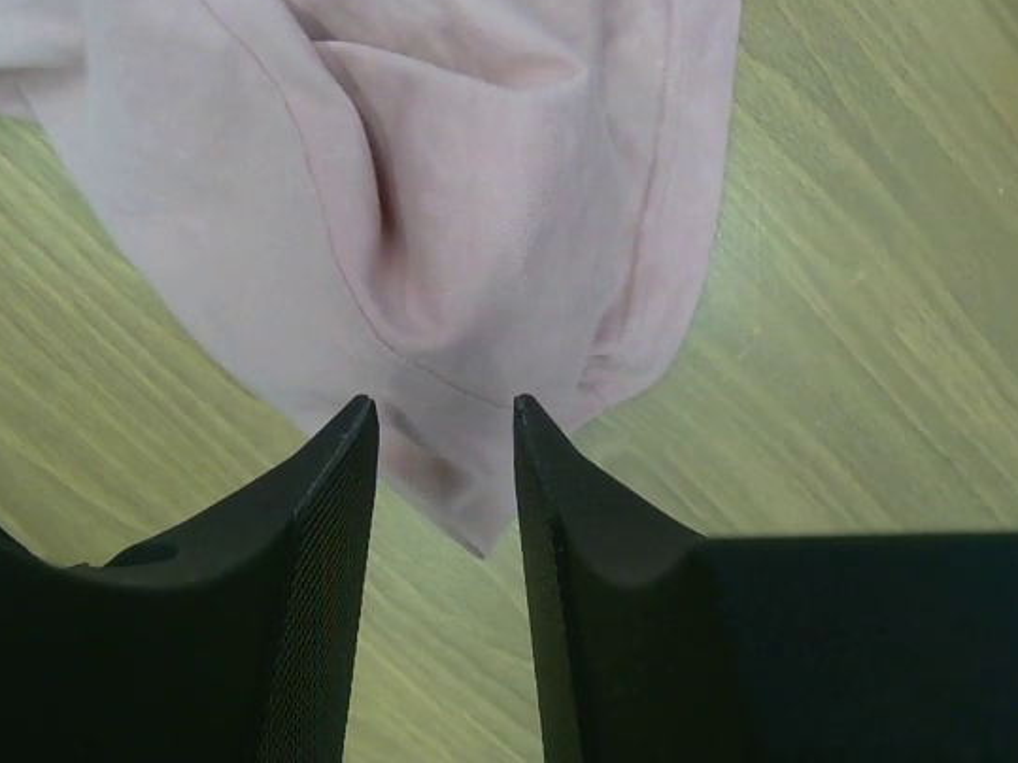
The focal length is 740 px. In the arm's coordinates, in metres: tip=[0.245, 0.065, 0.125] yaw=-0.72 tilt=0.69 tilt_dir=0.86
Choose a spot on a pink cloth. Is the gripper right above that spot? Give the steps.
Pink cloth: pixel (393, 110)
Where the gripper would land: (451, 350)
Gap right in the picture ≈ -0.015 m
Gap up in the picture ≈ 0.064 m
Picture right, in the arm's axes = (cos(yaw), sin(yaw)) = (cos(-0.72), sin(-0.72)) = (0.752, -0.659)
Picture up, in the arm's axes = (-sin(yaw), cos(yaw)) = (0.659, 0.752)
Move = gap right × picture right + gap up × picture up = -0.015 × (0.752, -0.659) + 0.064 × (0.659, 0.752) = (0.031, 0.058) m
Goal = tip + move = (0.245, 0.065) + (0.031, 0.058) = (0.276, 0.123) m
Distance to move = √(0.031² + 0.058²) = 0.066 m
Lined up (within 0.02 m)? 0.066 ≥ 0.02, so no
